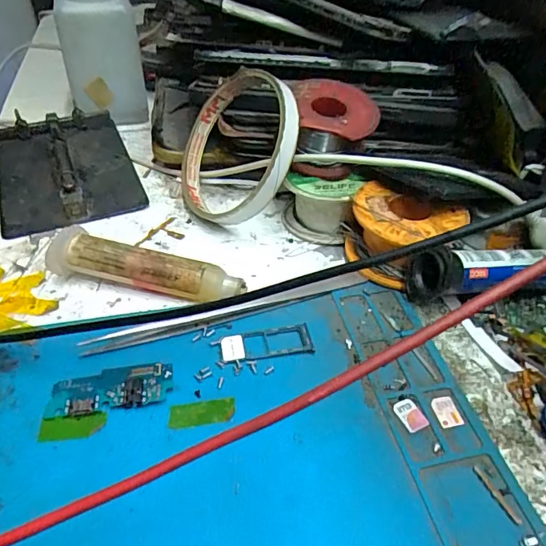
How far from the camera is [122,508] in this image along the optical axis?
151 millimetres

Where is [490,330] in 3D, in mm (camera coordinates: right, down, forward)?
(96, 25, 210)

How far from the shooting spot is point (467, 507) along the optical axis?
0.507 feet

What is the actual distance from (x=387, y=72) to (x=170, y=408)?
212 millimetres

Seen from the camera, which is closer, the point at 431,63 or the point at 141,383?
the point at 141,383

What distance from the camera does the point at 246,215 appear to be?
24.5 cm

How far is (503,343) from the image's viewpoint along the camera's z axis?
20.4 cm

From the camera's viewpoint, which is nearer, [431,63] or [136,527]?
[136,527]

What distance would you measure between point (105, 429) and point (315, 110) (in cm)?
17.9

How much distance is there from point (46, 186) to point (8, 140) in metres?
0.069

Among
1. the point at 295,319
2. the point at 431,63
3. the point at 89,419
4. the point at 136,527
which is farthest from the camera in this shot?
the point at 431,63

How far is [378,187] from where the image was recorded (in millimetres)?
233

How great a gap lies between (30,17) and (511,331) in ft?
4.567

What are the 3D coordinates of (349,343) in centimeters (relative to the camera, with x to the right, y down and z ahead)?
(3.2, 3.0, 20.1)

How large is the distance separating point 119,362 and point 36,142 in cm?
21.0

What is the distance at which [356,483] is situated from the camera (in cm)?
16.1

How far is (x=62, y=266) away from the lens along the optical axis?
22.3cm

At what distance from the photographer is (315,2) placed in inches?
10.36

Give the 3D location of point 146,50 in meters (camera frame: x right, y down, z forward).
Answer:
(-0.104, -0.183, 0.392)

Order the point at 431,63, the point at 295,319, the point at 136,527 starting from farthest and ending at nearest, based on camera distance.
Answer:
the point at 431,63 > the point at 295,319 > the point at 136,527

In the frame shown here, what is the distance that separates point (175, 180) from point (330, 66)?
4.55 inches

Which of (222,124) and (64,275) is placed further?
(222,124)

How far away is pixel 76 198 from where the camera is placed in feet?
0.861
